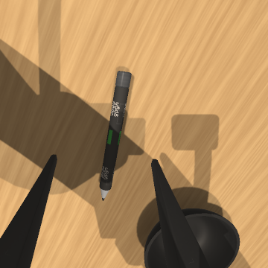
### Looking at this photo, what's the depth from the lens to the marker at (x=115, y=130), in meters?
Roughly 0.161 m from the viewpoint.

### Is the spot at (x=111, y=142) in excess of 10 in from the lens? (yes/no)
no

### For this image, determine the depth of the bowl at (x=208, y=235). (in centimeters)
Close to 23.0 cm.

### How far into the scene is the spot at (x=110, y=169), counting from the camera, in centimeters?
The spot at (x=110, y=169) sits about 17.1 cm away.

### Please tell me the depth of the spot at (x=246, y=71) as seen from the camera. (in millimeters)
Maybe 184 mm.

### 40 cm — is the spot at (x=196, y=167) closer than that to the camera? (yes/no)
yes

